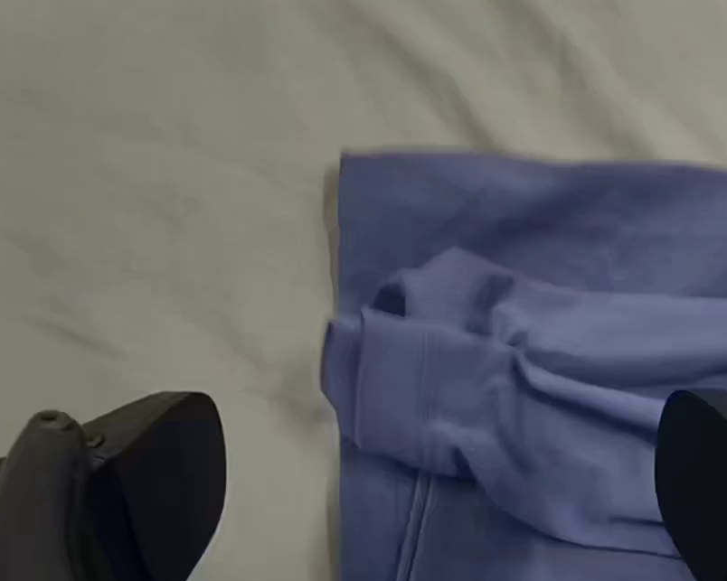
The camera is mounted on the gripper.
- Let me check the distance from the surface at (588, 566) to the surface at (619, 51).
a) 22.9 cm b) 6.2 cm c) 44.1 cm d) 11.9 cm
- a
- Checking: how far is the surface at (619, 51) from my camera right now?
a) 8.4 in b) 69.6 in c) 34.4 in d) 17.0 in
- a
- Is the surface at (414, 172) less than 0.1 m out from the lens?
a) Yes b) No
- b
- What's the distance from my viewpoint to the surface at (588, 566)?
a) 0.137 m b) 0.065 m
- a
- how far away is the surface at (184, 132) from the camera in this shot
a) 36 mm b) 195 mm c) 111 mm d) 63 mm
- b
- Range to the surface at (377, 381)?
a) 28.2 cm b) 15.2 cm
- b
